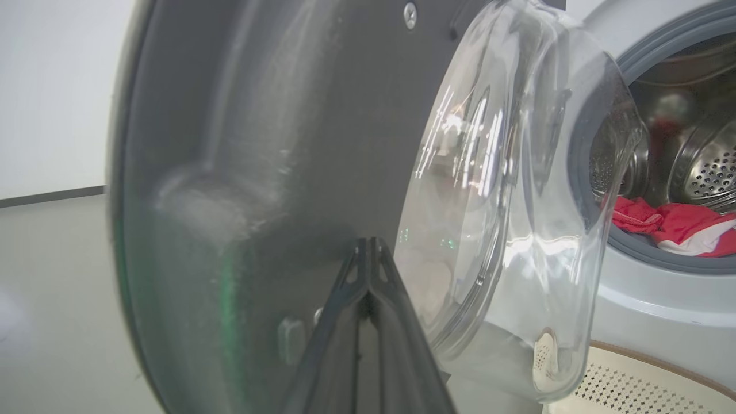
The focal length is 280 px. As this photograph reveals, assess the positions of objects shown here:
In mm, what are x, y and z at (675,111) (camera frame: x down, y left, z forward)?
(-235, -660, 557)

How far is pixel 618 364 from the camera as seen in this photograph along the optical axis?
1.563 ft

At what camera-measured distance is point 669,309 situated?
1.363 ft

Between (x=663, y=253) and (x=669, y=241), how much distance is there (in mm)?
22

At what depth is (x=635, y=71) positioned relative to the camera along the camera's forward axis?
0.326 meters

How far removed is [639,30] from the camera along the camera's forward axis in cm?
30.9

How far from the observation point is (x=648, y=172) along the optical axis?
63.1 centimetres

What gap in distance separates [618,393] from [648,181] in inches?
19.05

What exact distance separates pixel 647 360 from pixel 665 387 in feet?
0.188

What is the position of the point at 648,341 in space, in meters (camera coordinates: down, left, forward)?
(0.203, -0.469, 0.442)

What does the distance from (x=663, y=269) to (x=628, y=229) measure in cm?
7.5

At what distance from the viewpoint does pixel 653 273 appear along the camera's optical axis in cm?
41.5

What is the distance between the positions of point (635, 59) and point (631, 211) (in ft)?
0.791

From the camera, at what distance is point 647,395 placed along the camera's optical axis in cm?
46.4

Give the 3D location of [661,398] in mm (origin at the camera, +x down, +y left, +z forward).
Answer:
(310, -513, 451)

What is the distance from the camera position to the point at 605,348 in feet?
1.572

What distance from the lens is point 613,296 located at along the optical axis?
0.453 meters
